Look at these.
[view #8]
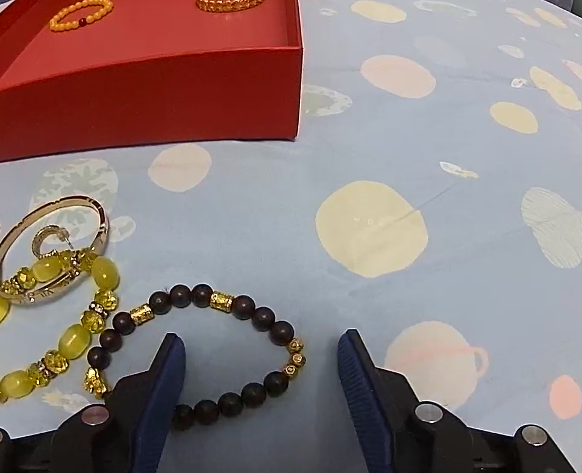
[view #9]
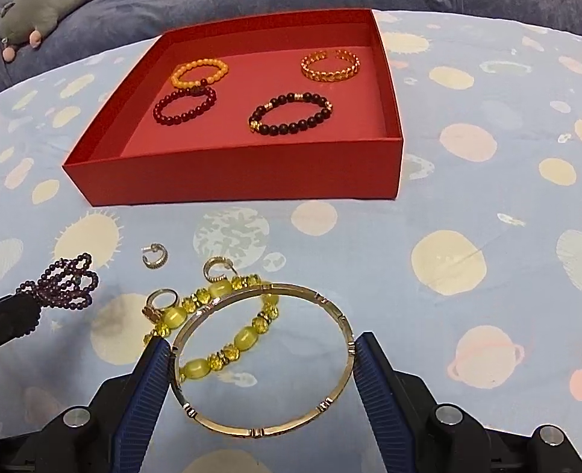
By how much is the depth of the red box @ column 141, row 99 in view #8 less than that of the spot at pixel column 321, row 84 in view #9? 0.190 meters
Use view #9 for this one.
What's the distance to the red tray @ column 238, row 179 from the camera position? 0.239 meters
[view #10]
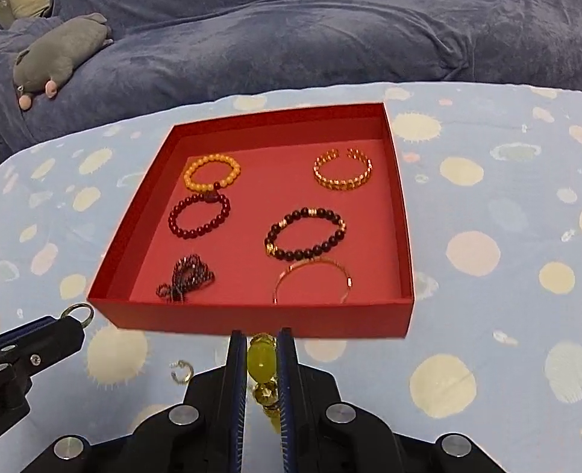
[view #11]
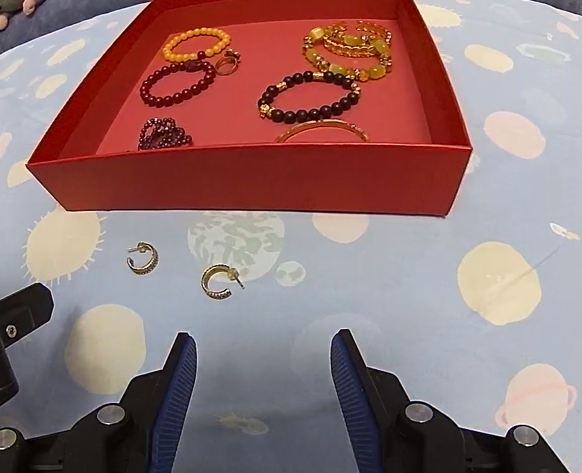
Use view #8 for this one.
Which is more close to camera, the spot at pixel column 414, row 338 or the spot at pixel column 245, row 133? the spot at pixel column 414, row 338
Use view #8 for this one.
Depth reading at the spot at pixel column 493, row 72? 0.228 meters
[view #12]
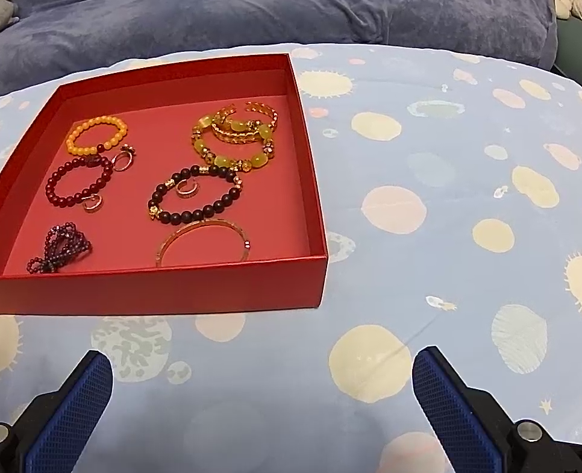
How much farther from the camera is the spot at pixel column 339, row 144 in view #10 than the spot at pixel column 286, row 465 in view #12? 0.247 meters
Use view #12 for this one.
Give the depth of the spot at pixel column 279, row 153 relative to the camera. 0.300 meters
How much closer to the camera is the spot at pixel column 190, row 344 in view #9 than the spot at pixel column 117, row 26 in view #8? 0.051 meters
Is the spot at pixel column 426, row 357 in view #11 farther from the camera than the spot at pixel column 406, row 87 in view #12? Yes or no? no
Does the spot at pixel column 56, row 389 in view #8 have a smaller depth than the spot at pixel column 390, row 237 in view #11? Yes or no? yes
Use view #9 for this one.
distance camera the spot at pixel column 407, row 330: 0.187 meters
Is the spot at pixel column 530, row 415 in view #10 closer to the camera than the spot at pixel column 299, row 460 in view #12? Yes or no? no
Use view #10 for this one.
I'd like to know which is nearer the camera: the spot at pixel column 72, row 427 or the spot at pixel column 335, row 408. the spot at pixel column 335, row 408
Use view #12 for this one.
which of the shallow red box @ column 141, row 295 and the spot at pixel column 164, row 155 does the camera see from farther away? the spot at pixel column 164, row 155
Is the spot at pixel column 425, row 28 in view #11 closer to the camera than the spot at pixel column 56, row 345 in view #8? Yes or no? no
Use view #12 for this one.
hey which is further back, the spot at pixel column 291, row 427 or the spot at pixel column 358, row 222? the spot at pixel column 358, row 222
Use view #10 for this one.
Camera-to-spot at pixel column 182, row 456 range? 0.063 meters
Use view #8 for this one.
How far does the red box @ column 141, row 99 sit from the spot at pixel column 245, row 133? 0.051 meters
